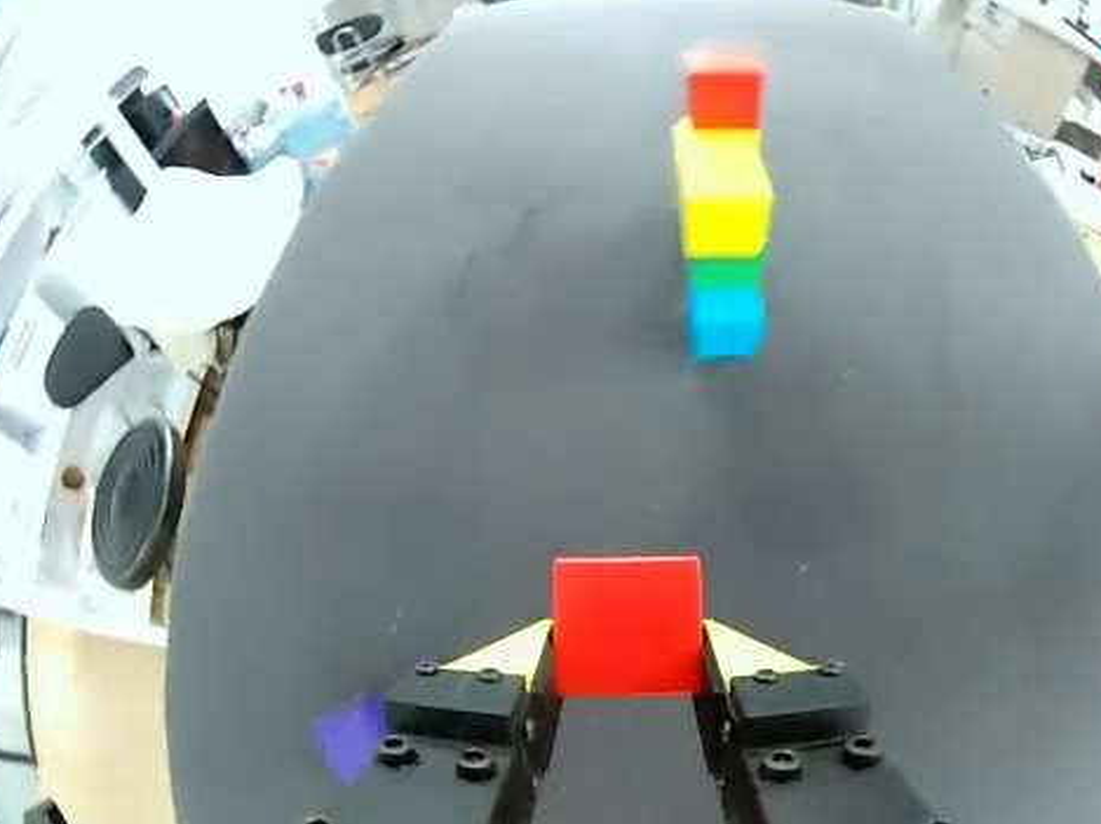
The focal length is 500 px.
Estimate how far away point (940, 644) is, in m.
0.176
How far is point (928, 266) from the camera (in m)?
0.257
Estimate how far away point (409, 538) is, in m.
0.215
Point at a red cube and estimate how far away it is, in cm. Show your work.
Location: (627, 616)
Opposite edges: (552, 626), (703, 626)
Apparent span = 703 − 552 = 151 px
True span ≈ 3.2 cm
Distance = focal length × true span ÷ apparent span = 500 × 3.2 ÷ 151 = 10.6 cm
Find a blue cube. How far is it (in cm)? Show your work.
Location: (726, 318)
Opposite edges: (691, 325), (766, 321)
Apparent span = √((766 − 691)² + (325 − 321)²) = 75 px
True span ≈ 3.5 cm
Distance = focal length × true span ÷ apparent span = 500 × 3.5 ÷ 75 = 23.3 cm
